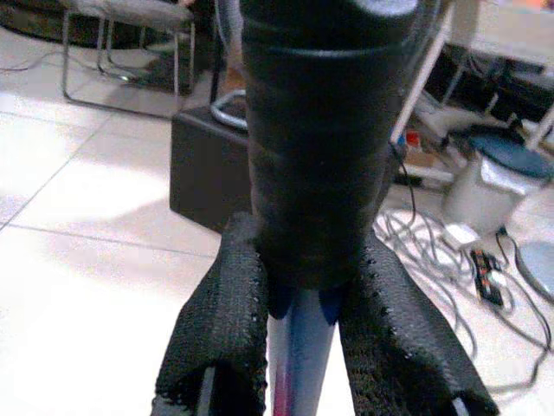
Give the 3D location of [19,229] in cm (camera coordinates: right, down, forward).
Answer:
(-66.8, 6.5, 88.8)

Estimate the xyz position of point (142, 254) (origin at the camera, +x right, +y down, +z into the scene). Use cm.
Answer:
(-35.7, 13.1, 90.6)

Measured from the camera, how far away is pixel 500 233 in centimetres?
136.0

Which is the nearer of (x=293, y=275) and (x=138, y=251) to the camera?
(x=293, y=275)

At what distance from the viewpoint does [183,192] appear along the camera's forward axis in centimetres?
99.0

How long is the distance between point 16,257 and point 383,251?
0.998 meters

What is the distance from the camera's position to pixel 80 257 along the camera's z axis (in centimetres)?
86.3

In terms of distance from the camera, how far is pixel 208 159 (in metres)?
0.904

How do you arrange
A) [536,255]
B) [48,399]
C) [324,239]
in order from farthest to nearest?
[536,255], [48,399], [324,239]

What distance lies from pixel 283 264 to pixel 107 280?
2.897ft

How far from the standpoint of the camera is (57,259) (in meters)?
0.845

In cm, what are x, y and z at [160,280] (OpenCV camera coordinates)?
(-29.4, 18.8, 85.9)

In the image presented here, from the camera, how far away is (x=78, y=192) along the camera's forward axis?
1.029 meters

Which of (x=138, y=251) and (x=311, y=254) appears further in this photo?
(x=138, y=251)

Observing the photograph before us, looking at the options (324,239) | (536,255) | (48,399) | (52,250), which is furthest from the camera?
(536,255)

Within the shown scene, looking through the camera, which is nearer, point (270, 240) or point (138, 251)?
point (270, 240)

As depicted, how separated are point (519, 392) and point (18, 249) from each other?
1.267m

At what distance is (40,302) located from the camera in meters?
0.758

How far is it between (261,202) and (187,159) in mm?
902

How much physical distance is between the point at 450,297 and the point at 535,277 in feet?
1.149

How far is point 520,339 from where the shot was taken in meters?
0.977

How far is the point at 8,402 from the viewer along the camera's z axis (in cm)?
61.1

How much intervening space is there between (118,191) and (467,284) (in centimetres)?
112.7
